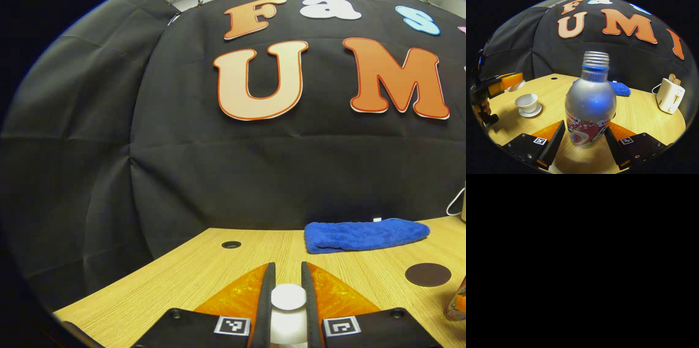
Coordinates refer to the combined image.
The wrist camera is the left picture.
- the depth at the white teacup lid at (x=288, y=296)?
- ~8.6 cm
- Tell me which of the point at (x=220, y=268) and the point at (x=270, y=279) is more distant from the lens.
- the point at (x=220, y=268)
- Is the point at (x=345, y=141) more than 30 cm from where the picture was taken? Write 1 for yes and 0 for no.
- 1
